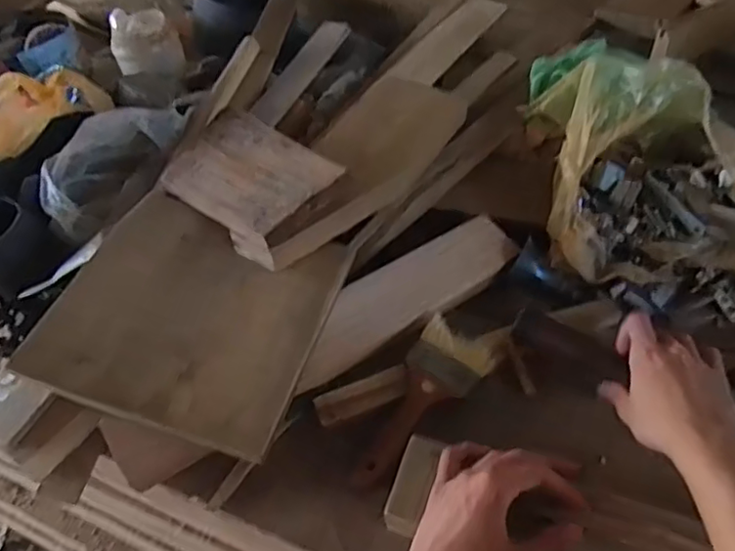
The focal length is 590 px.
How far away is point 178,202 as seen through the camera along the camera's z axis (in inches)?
26.16

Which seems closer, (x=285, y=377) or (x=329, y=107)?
(x=285, y=377)

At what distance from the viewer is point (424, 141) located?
0.697 metres

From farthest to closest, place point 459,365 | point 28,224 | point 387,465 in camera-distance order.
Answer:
point 28,224 > point 459,365 > point 387,465

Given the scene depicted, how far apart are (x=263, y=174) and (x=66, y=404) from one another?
305mm

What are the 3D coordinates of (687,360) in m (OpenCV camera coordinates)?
(0.265, 0.070, 0.495)

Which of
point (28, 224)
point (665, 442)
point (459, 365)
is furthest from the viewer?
point (28, 224)

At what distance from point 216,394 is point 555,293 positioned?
38.8 cm

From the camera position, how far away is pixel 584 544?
0.438m

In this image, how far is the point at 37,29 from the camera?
0.958m

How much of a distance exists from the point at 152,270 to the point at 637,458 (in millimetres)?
502

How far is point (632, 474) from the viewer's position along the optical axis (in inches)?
20.68

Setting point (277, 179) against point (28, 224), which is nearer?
point (277, 179)

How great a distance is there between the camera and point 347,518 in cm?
52.2

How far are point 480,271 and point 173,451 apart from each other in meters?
0.366

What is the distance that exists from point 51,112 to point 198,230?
0.302 m

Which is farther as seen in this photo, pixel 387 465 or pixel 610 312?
pixel 610 312

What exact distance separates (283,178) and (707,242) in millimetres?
453

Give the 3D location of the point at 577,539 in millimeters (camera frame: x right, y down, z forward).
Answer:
(154, 195, 440)

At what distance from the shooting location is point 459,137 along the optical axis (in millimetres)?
741

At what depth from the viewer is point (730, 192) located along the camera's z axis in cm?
66.3

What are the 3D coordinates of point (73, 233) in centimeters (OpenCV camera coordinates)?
(-35.8, -5.2, 71.9)

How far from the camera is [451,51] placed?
862 mm
